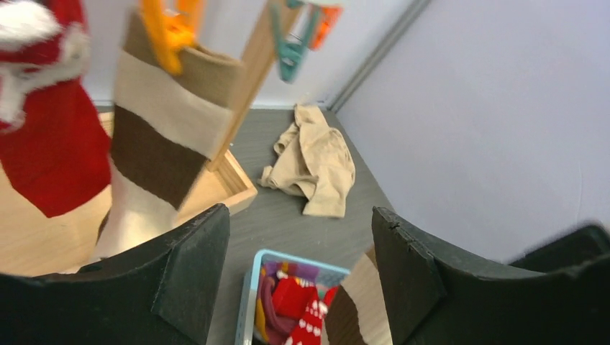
Quick one: fingertip distance to the red sock at (54, 138), in m? Digits only.
0.186

